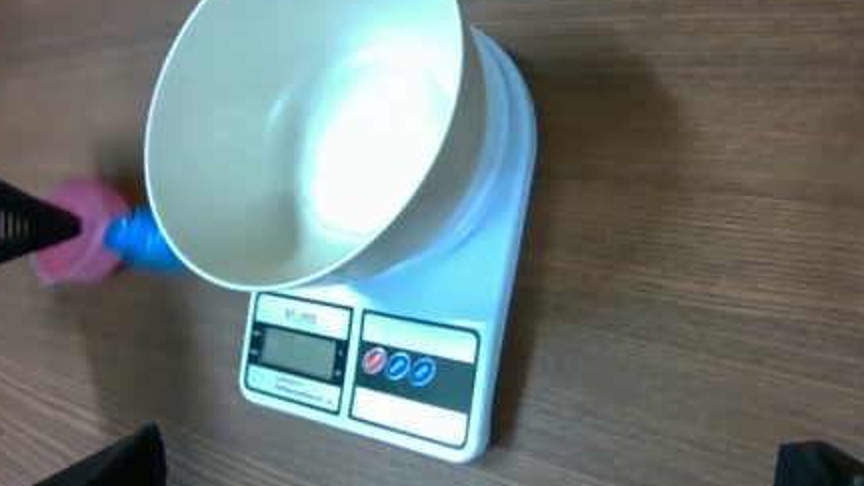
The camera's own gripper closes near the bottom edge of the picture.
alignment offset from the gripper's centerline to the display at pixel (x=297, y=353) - left: 99 millimeters; down: 130 millimeters
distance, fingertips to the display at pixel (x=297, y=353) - 271 millimeters
